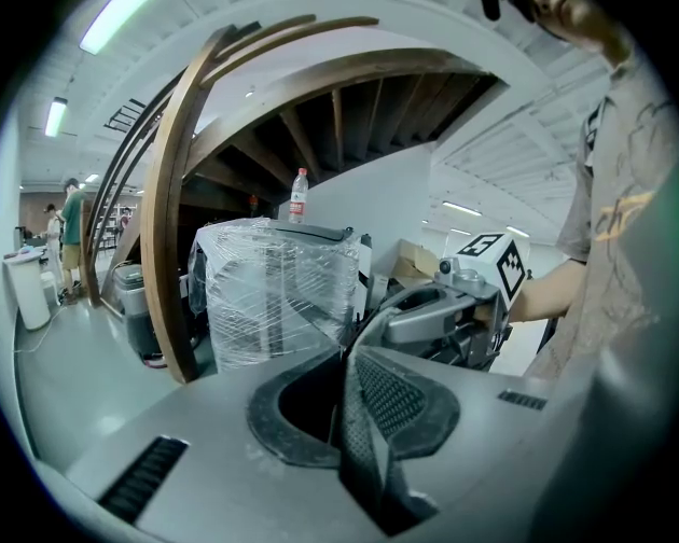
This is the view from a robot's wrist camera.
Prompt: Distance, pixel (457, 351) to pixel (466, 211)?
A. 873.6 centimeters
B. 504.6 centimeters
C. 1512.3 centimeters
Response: B. 504.6 centimeters

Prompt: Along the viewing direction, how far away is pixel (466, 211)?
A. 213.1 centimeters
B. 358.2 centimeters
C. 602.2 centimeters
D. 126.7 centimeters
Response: B. 358.2 centimeters

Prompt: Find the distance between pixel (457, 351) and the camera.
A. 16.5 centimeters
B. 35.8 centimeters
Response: A. 16.5 centimeters

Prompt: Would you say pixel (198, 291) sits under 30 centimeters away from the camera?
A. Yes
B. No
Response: B. No

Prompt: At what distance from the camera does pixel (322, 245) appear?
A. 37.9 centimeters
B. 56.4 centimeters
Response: B. 56.4 centimeters

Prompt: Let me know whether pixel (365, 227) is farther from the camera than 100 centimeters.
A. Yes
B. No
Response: A. Yes

